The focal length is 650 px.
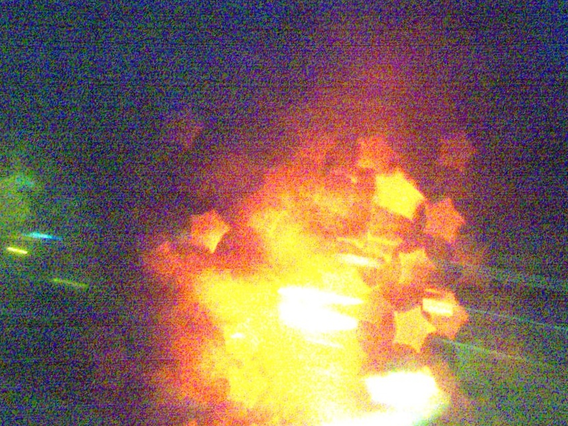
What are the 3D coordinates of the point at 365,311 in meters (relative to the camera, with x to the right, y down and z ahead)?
(0.32, 0.37, 2.52)

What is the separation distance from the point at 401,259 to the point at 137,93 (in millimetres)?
44076

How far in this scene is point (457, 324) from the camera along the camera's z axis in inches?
99.9

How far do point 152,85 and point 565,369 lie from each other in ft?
130

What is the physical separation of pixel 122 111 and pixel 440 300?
142 feet

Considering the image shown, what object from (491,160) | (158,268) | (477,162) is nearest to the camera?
(158,268)

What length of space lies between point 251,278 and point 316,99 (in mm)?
44567

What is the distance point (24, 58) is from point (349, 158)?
26.7 metres

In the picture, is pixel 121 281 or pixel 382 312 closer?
pixel 382 312

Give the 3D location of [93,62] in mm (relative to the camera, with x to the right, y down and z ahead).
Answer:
(-18586, -14226, 66322)

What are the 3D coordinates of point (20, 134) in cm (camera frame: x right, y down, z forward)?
(-1991, -573, 5184)

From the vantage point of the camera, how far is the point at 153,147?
145 feet

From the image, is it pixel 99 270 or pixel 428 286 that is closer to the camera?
pixel 428 286

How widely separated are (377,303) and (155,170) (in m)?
42.3

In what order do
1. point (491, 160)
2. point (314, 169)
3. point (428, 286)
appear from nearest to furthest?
point (428, 286)
point (491, 160)
point (314, 169)

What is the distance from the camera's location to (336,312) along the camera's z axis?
110 inches

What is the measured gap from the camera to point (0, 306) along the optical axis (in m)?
4.32

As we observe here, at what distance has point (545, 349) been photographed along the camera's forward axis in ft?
31.3

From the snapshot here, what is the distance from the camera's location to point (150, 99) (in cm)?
4429

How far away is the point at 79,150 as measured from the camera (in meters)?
49.7

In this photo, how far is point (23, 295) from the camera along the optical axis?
4031 mm

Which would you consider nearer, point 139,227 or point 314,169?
point 139,227

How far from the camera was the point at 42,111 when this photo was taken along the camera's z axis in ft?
233
